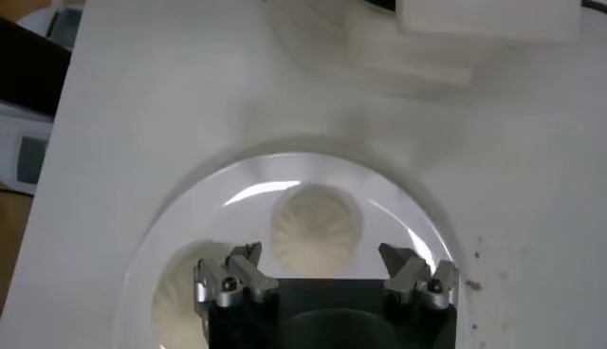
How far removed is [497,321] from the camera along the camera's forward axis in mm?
298

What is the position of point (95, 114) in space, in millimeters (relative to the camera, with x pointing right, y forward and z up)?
(-216, 319, 65)

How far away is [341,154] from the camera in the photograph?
12.47 inches

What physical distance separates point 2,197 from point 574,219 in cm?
148.5

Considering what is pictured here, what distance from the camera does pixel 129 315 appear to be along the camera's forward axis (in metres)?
0.272

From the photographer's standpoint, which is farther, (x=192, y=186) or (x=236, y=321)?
(x=192, y=186)

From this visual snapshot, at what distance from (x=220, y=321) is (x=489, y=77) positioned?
0.345 metres

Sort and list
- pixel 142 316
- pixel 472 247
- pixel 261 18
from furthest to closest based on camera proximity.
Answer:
1. pixel 261 18
2. pixel 472 247
3. pixel 142 316

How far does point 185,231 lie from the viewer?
28.7 centimetres

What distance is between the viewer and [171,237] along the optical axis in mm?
284

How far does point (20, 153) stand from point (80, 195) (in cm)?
75.2

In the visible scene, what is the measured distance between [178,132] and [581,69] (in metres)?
0.427

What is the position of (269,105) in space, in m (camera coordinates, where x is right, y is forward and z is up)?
(-0.038, 0.323, 0.074)

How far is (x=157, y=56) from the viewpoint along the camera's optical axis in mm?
329

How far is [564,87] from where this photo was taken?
329mm

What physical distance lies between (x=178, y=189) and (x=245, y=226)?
78 mm

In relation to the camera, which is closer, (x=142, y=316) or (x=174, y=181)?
(x=142, y=316)

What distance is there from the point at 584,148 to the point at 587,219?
0.238 feet

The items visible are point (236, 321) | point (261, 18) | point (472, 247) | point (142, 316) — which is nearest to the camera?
point (236, 321)

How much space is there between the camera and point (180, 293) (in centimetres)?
24.8

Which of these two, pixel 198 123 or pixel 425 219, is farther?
pixel 198 123

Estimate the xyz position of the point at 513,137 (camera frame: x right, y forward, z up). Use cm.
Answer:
(21.3, 32.2, 4.2)

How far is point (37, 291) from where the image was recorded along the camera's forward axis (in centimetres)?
29.4
